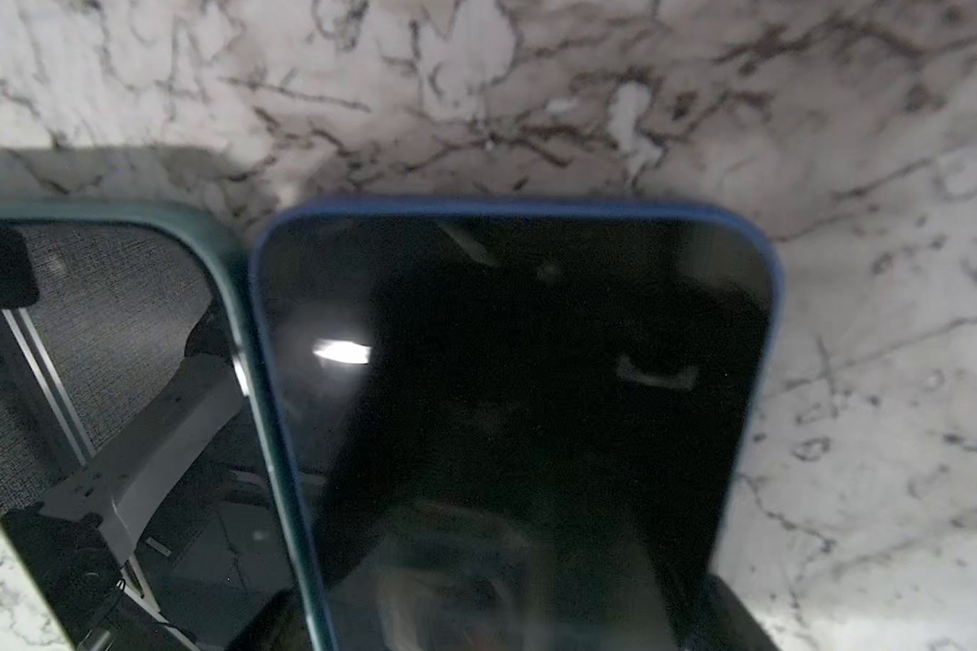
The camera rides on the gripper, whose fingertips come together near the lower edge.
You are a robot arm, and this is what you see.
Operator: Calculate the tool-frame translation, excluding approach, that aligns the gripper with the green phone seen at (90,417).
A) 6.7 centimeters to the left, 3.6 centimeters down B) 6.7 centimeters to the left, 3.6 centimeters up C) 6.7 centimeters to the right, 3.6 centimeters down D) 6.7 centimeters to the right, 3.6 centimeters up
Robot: B) 6.7 centimeters to the left, 3.6 centimeters up
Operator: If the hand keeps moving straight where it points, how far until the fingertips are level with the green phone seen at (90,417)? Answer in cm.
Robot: 1.2 centimeters.
